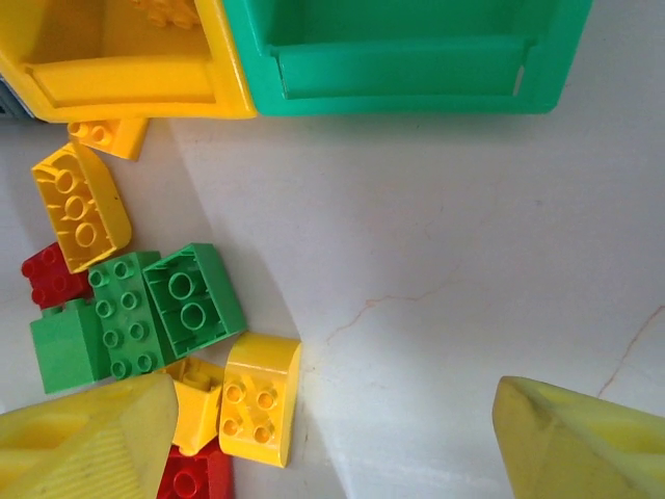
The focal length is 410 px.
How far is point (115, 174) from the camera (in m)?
0.23
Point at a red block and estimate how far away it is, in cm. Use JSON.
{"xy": [56, 286], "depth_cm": 21.5}
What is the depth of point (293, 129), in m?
0.21
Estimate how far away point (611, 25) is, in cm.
17.2
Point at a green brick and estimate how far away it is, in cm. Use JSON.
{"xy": [190, 286], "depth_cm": 20.3}
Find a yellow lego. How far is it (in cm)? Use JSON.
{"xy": [264, 363], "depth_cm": 19.2}
